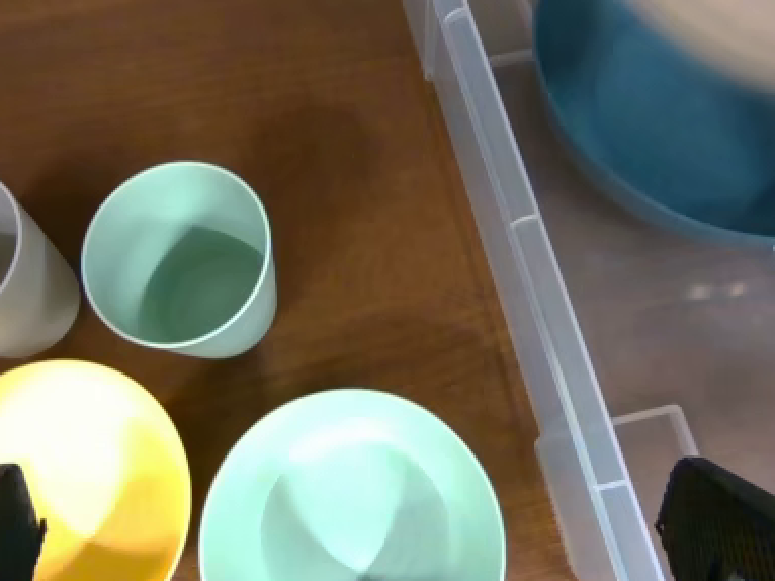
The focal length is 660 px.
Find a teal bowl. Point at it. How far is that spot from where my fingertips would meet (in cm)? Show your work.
Where the fingertips would meet: at (349, 497), depth ≈ 9.5 cm
Teal bowl: at (351, 517), depth ≈ 30.2 cm
Ahead = object depth - fingertip depth = 30.2 - 9.5 = 20.7 cm
Right of the fingertips ≈ -0.1 cm
Down from the fingertips ≈ 8.2 cm
Total distance = sqrt(ahead^2 + right^2 + down^2) = sqrt(20.7^2 + (-0.1)^2 + 8.2^2) = 22.3 cm
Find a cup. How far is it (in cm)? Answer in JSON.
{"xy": [181, 286], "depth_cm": 33.9}
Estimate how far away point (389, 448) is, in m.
0.309
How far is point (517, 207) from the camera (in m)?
0.209
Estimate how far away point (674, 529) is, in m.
0.093
